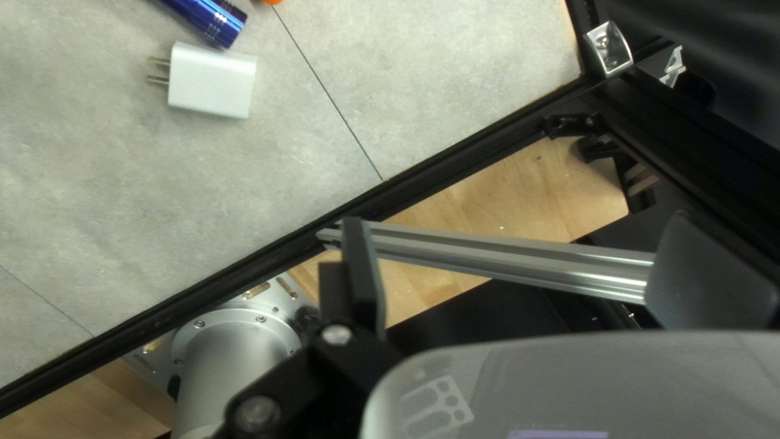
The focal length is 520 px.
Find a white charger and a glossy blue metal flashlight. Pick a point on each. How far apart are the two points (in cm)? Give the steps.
White charger: pixel (209, 81), depth ≈ 32.5 cm
Glossy blue metal flashlight: pixel (205, 17), depth ≈ 30.8 cm
Offset across the image ≈ 3.4 cm
Depth offset = 32.5 - 30.8 = 1.7 cm
Straight-line distance = √(offset across the image² + depth offset²) = √(3.4² + 1.7²) = 3.8 cm
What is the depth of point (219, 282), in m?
0.437
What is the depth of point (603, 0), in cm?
33.7
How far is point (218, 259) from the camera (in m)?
0.436
